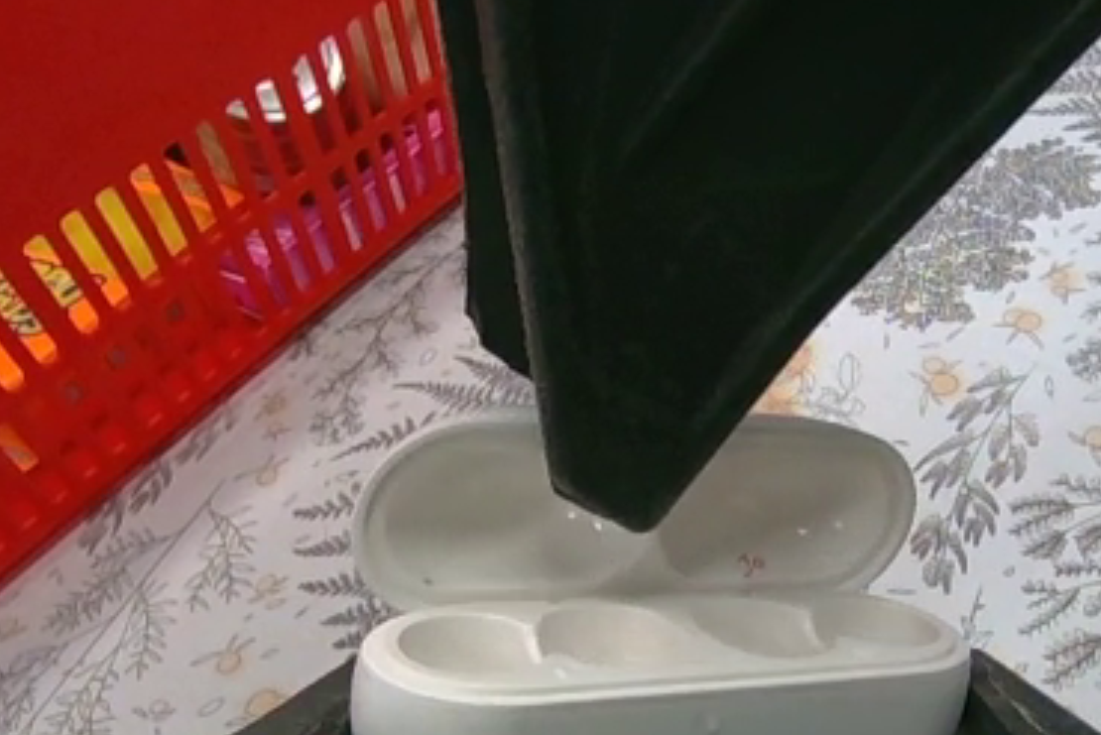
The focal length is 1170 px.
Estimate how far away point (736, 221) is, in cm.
10.5
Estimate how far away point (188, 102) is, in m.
0.412
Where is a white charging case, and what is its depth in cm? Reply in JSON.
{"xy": [590, 703], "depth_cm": 10.5}
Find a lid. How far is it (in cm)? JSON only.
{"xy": [801, 504], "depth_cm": 13.3}
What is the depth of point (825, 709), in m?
0.115
